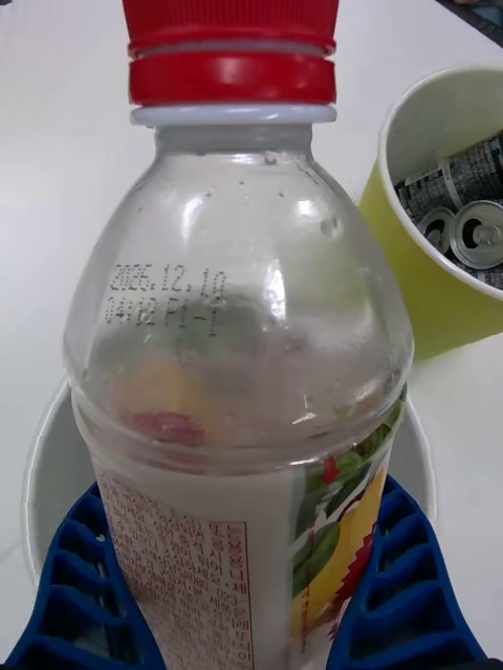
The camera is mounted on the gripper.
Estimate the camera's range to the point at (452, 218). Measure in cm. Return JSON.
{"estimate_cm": 35.2}

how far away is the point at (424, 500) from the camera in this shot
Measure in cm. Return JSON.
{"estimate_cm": 21.0}

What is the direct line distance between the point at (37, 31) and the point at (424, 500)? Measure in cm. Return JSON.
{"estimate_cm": 75.6}

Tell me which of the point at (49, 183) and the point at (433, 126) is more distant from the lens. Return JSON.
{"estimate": "point at (49, 183)"}

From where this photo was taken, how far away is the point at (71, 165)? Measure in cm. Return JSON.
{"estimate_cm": 51.8}

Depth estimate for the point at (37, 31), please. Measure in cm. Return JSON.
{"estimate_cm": 58.6}

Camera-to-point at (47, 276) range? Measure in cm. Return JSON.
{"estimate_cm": 46.7}

